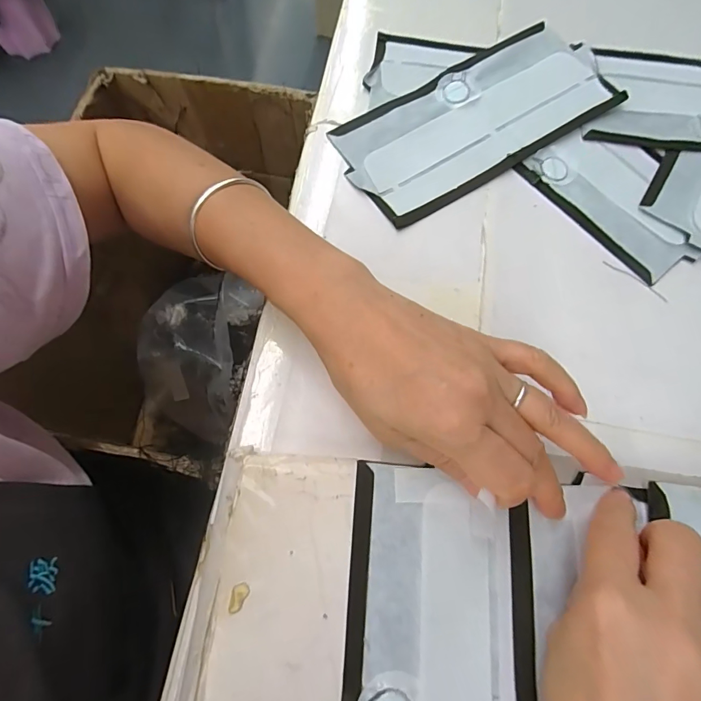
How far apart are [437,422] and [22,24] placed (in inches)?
63.41

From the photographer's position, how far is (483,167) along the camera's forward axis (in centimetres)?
33.3

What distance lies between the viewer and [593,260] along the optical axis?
1.021 feet

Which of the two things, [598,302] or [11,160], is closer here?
[11,160]

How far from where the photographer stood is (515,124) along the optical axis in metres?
0.341

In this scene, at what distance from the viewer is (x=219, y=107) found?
442mm

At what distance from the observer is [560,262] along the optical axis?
1.016 ft

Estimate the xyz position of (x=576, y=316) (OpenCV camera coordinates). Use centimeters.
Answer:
(16.1, -2.4, 29.4)

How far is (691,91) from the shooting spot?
35.6cm

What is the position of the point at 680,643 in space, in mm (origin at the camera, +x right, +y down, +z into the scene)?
(117, 104, 147)

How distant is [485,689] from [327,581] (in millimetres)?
91

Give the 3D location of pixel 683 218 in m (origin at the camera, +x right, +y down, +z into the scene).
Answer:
(0.257, -0.102, 0.319)

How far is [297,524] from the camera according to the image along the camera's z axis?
22.4 cm

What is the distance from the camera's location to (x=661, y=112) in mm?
347

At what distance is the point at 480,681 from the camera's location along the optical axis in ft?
0.663

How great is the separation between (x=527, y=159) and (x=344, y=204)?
0.506 feet

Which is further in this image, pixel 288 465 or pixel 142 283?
pixel 142 283

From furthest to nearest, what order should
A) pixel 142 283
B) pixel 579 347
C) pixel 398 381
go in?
pixel 142 283 → pixel 579 347 → pixel 398 381

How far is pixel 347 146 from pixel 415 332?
0.204 metres

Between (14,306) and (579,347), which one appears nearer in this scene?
(14,306)

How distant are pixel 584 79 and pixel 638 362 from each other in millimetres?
246

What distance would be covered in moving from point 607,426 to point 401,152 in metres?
0.253

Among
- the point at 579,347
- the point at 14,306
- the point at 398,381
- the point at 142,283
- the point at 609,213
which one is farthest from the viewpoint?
the point at 142,283
